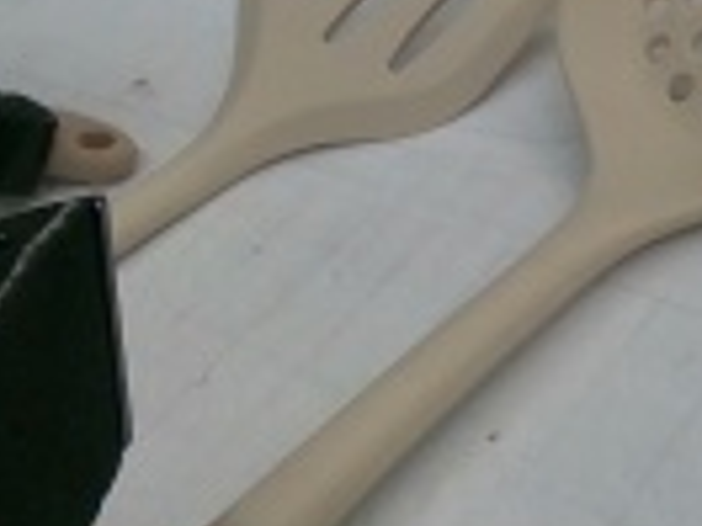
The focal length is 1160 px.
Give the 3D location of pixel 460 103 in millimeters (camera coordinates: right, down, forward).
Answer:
(28, -41, 292)

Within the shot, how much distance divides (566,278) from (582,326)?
0.010 metres

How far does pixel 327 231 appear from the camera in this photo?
0.907ft

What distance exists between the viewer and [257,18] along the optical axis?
1.016 feet

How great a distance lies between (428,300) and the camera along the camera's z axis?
24.7cm

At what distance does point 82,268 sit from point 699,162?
0.174 metres

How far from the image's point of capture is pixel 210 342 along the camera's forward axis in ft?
0.851

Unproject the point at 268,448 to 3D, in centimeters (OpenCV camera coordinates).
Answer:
(-1.6, 3.6, 23.0)

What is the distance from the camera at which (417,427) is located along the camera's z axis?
0.208 m

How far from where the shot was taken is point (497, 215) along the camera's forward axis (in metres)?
0.261

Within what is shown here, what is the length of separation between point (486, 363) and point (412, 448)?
21mm

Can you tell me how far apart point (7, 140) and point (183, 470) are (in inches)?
4.73

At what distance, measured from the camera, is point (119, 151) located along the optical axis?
0.320 m

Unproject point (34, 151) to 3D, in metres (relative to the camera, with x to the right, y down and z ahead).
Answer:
(-0.083, -0.030, 0.311)

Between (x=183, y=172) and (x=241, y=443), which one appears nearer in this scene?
(x=241, y=443)

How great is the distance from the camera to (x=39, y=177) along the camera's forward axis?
317 mm

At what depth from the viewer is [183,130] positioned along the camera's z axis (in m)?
0.334

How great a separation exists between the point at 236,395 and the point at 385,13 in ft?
0.370
